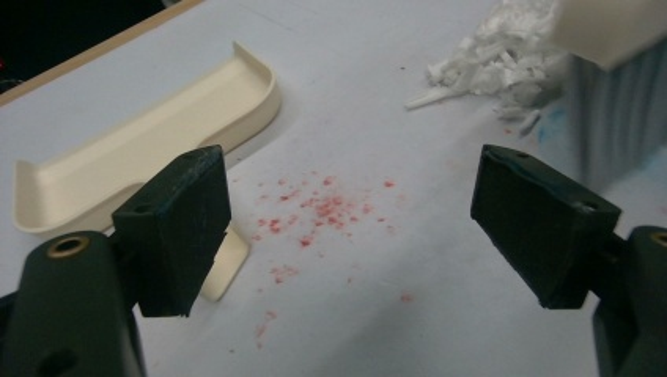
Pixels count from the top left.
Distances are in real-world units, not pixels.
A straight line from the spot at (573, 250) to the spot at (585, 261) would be 0.004 meters long.
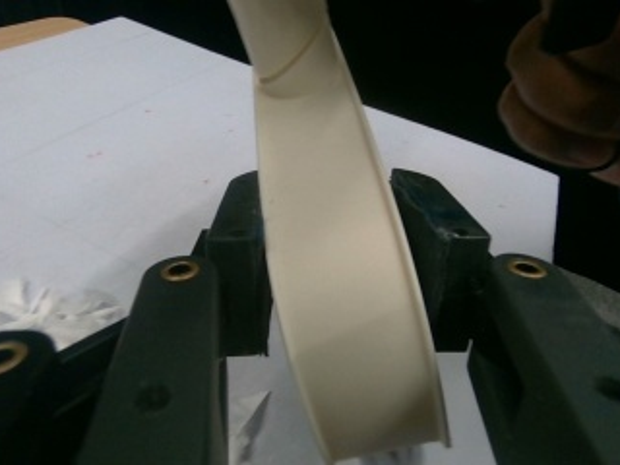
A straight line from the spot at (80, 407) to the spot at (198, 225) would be 0.199 meters long.
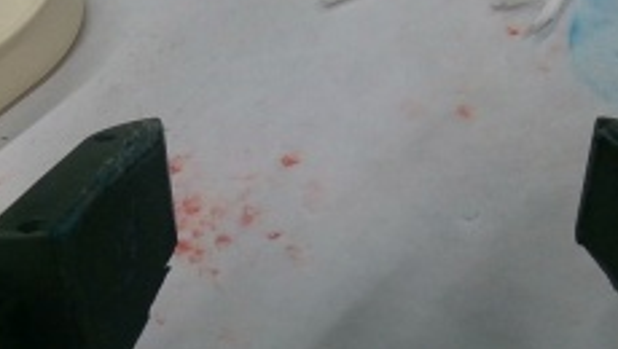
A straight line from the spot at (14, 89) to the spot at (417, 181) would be 0.130 meters long.
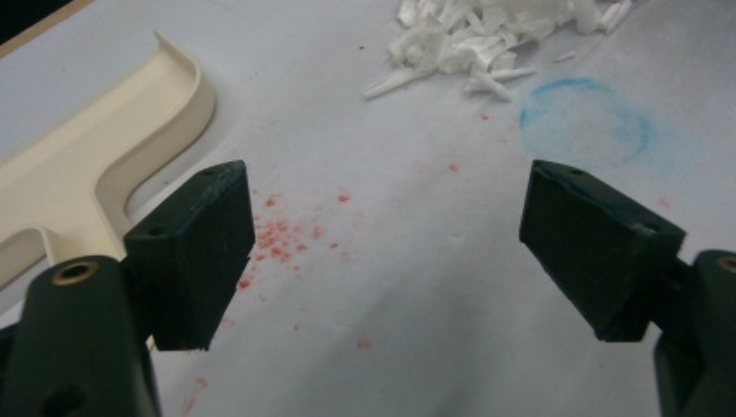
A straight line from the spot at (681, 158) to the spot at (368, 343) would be 0.125 meters long.
